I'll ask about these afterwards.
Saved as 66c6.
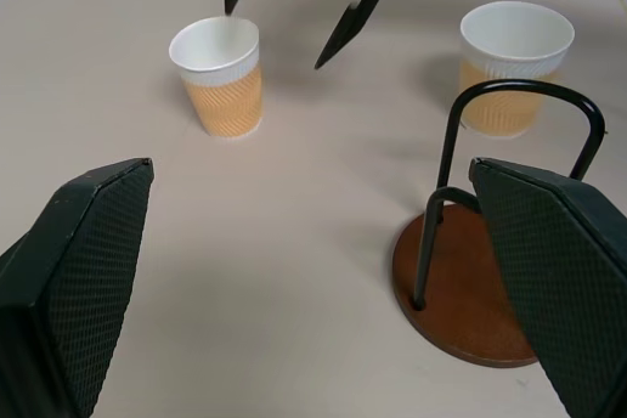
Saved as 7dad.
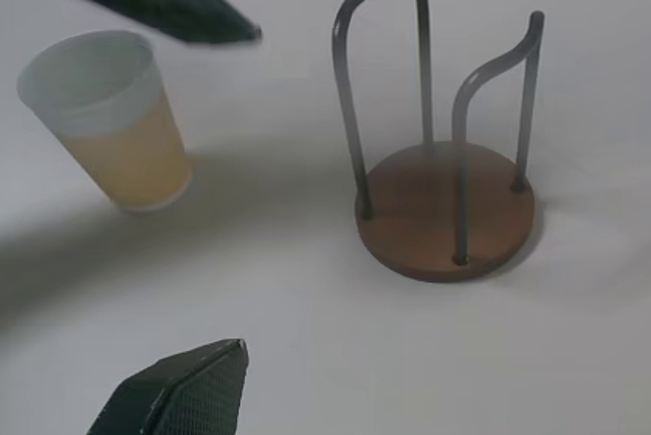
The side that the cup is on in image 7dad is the left.
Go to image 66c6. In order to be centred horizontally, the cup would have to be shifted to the right.
